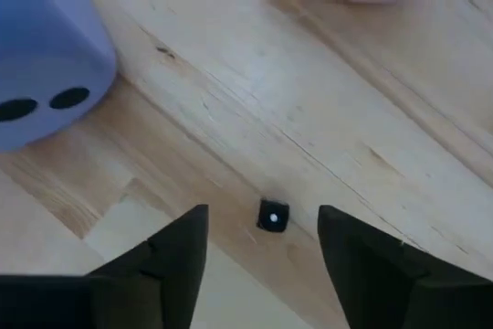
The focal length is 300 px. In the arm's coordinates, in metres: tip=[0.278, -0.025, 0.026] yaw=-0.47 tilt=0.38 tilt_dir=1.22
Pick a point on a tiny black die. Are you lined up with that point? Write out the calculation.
Tiny black die: at (271, 217)
Spot straight below the gripper: (261, 206)
Offset right in the image ≈ 0.005 m
Offset up in the image ≈ -0.004 m
Image right, in the arm's axes = (cos(yaw), sin(yaw)) = (cos(-0.47), sin(-0.47)) = (0.892, -0.453)
Image up, in the arm's axes = (-sin(yaw), cos(yaw)) = (0.453, 0.892)
Move = offset right × image right + offset up × image up = 0.005 × (0.892, -0.453) + (-0.004) × (0.453, 0.892) = (0.003, -0.006) m
New position = tip + move = (0.278, -0.025) + (0.003, -0.006) = (0.281, -0.031) m
Length of the move = √(0.003² + (-0.006)²) = 0.007 m
Lined up (within 0.02 m)? 0.007 < 0.02, so yes
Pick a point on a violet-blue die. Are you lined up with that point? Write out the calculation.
Violet-blue die: at (7, 74)
Spot straight below the gripper: (261, 206)
Offset right in the image ≈ -0.081 m
Offset up in the image ≈ 0.046 m
Image right, in the arm's axes = (cos(yaw), sin(yaw)) = (cos(-0.47), sin(-0.47)) = (0.892, -0.453)
Image up, in the arm's axes = (-sin(yaw), cos(yaw)) = (0.453, 0.892)
Move = offset right × image right + offset up × image up = -0.081 × (0.892, -0.453) + 0.046 × (0.453, 0.892) = (-0.051, 0.078) m
New position = tip + move = (0.278, -0.025) + (-0.051, 0.078) = (0.227, 0.053) m
Length of the move = √((-0.051)² + 0.078²) = 0.093 m
Lined up (within 0.02 m)? 0.093 ≥ 0.02, so no
